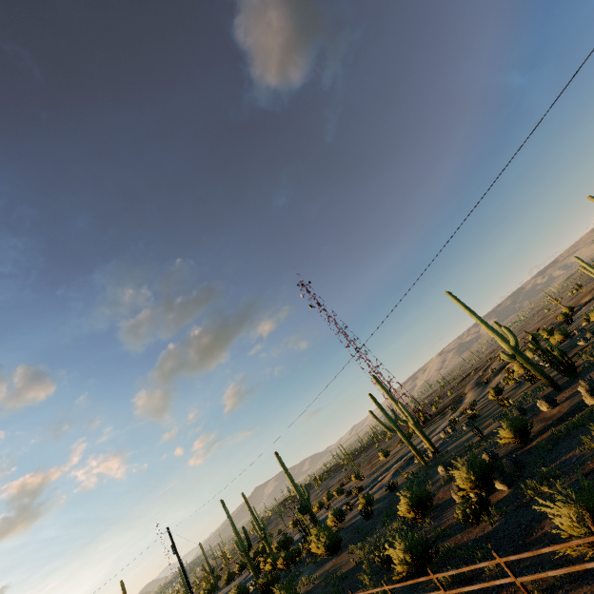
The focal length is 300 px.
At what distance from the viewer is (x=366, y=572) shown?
15476mm

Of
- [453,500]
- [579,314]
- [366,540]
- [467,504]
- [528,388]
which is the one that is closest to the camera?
[467,504]

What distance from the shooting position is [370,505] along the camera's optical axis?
28900 mm

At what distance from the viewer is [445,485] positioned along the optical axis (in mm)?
20611

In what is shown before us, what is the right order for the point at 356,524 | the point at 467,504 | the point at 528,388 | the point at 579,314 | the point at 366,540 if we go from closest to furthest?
the point at 467,504
the point at 366,540
the point at 356,524
the point at 528,388
the point at 579,314

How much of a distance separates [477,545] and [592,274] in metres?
41.6

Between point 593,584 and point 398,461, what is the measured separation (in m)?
49.1

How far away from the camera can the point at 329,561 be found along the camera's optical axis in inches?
900

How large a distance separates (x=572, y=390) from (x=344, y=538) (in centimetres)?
2103

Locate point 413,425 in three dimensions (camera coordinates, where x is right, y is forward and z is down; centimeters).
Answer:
(1255, 3241, 1387)

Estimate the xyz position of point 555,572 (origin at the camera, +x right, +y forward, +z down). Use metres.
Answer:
(5.69, 6.62, 6.07)

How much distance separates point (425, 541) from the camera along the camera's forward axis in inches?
481

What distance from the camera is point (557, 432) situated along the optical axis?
15.0 metres

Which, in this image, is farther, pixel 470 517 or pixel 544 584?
pixel 470 517

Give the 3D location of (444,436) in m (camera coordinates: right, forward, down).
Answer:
(17.85, 36.59, 16.93)

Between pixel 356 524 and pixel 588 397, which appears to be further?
pixel 356 524

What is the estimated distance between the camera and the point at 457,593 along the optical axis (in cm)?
934

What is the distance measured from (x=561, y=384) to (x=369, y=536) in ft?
61.2

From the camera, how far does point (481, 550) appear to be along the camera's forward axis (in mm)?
10128

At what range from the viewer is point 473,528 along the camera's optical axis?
493 inches

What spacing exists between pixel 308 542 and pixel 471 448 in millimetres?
16939

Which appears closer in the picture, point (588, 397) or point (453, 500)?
point (588, 397)

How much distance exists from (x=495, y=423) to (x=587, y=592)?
23.4 m
